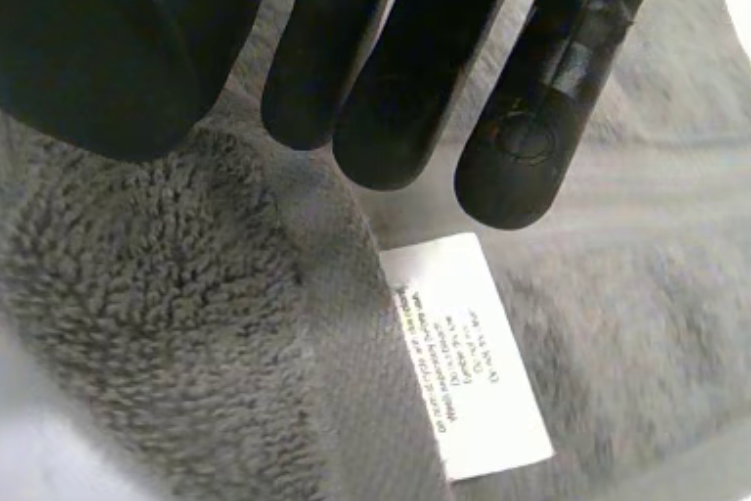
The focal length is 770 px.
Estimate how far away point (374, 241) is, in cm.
16.6
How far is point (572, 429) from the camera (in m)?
0.18
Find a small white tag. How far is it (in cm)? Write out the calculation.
Location: (462, 345)
Endpoints: (432, 242), (502, 470)
Apparent span = √((502 - 432)² + (470 - 242)²) = 239 px
Real span ≈ 5.2 cm
Distance from the camera = focal length · real span / apparent span = 770 · 5.2 / 239 = 16.8 cm
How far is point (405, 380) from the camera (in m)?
0.16
